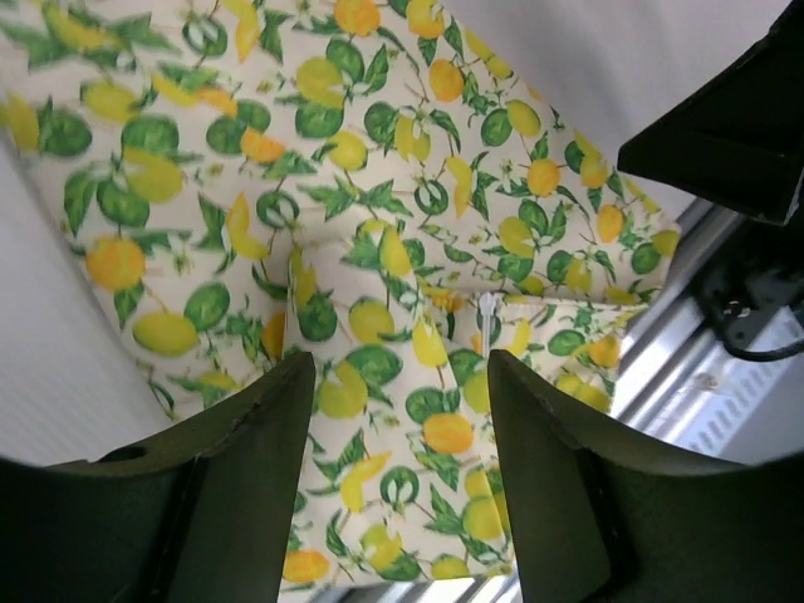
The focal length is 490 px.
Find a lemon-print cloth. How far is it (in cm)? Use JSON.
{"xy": [199, 138], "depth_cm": 21.9}
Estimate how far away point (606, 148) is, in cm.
31.1
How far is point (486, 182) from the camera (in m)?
0.271
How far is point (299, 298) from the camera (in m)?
0.208
